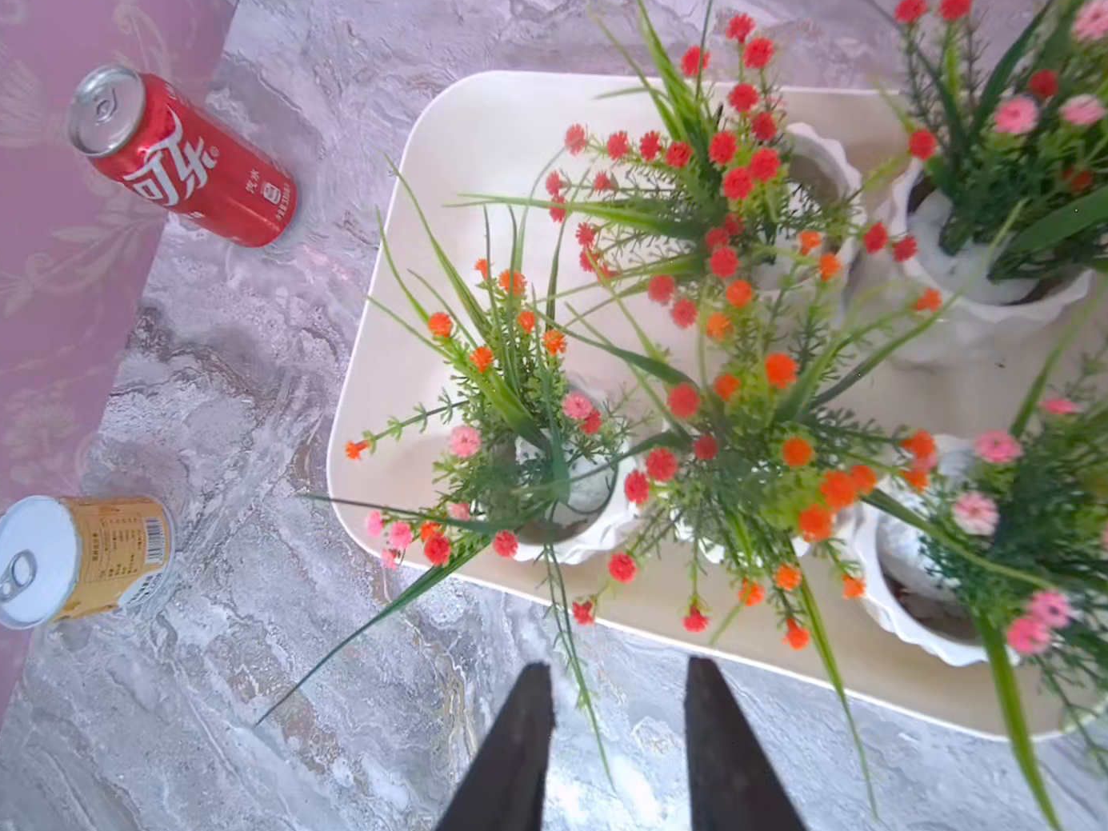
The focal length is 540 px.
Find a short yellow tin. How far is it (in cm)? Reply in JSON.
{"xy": [85, 557], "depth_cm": 33.0}
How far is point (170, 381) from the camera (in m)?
0.411
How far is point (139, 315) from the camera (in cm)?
42.8
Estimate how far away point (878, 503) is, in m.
0.172
